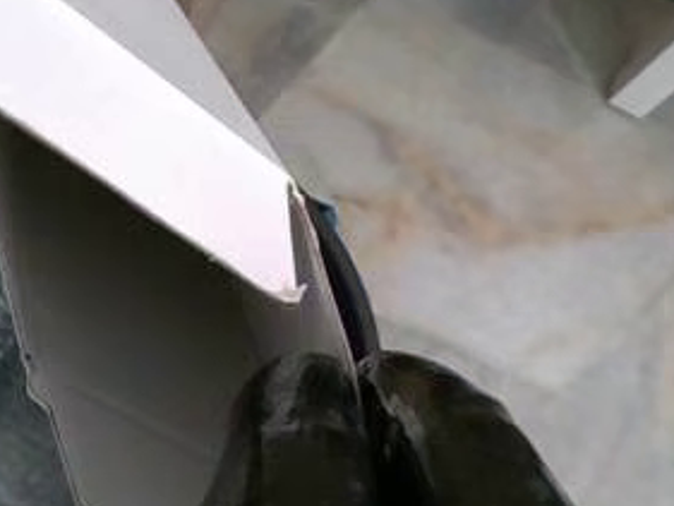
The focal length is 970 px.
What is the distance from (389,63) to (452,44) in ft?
0.213

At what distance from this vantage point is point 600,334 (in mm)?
873

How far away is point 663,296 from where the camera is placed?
90.4 centimetres

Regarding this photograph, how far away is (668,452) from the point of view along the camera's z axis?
2.823ft

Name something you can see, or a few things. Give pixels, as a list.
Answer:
- flattened white carton [99, 181]

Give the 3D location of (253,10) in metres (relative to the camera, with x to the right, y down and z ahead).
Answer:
(-0.074, -0.207, 0.856)

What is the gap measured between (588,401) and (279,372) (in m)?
0.804

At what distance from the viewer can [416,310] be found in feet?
2.694

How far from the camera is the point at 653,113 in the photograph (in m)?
0.956

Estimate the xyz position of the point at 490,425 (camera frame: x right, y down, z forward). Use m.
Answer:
(0.011, 0.013, 0.075)

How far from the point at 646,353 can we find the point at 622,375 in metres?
0.032

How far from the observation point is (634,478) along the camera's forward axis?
33.19 inches

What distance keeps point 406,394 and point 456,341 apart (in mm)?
753

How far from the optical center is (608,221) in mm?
907

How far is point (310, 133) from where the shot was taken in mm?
838
